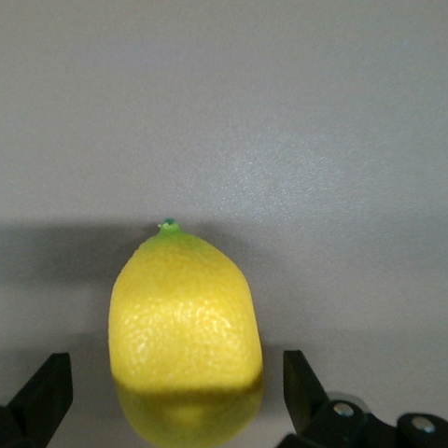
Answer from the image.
- If the end effector should aim straight at the lemon near (186, 342), what in-plane move is needed?
- 0.5 centimetres right, 2.6 centimetres up
